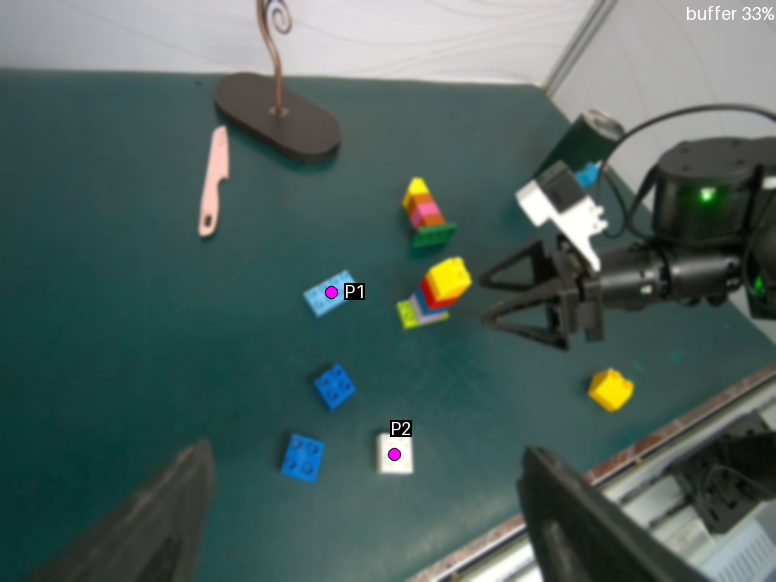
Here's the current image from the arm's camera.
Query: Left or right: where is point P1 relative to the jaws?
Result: left
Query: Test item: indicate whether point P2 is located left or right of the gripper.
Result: right
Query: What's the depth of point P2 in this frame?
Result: 31.6 centimeters
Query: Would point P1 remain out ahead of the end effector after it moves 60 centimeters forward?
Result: no
